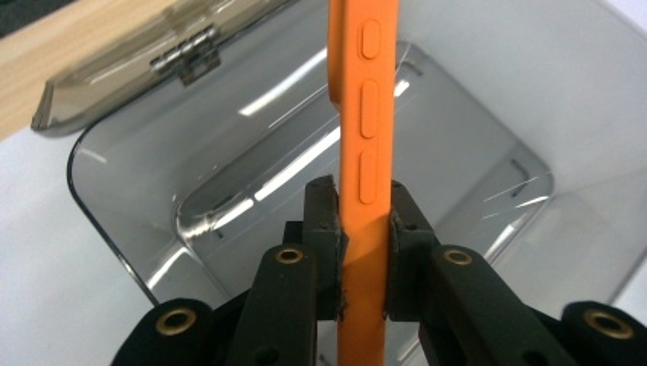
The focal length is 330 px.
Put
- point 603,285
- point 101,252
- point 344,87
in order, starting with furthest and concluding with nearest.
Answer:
point 603,285, point 101,252, point 344,87

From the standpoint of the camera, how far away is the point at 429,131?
24.0cm

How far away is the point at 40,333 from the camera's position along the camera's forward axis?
0.607 feet

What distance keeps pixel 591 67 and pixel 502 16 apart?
0.057m

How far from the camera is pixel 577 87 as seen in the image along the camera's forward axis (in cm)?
19.1

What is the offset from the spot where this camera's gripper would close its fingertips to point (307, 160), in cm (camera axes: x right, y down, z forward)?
(-2.0, -2.3, 11.2)

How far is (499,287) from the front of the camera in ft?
0.204

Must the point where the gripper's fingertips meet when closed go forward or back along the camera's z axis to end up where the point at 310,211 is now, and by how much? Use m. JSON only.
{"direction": "back", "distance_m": 0.026}

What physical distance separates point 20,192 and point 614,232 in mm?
395

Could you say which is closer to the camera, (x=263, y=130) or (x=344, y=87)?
(x=344, y=87)

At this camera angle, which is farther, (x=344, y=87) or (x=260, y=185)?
(x=260, y=185)

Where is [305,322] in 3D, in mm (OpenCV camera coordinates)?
(-3, 22, 53)

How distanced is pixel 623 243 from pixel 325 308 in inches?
10.11

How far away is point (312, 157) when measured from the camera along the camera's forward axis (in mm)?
226

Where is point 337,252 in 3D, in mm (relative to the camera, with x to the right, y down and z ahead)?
(3, 16, 78)

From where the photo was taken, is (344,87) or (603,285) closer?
(344,87)

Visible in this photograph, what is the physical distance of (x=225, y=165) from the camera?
0.219 metres

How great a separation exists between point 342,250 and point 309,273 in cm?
1.6

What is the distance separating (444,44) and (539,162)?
11.1 centimetres

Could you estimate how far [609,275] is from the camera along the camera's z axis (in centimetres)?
22.2

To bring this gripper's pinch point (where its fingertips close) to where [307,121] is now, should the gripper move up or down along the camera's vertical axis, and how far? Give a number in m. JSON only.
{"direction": "up", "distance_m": 0.051}

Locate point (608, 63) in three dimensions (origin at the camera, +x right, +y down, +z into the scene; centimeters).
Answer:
(14.9, -6.3, 17.2)

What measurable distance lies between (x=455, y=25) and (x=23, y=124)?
0.314 m

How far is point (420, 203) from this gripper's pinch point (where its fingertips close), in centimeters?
12.4

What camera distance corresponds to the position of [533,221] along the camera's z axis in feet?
0.748

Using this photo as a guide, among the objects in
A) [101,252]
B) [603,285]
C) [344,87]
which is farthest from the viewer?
[603,285]

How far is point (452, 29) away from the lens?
0.230 metres
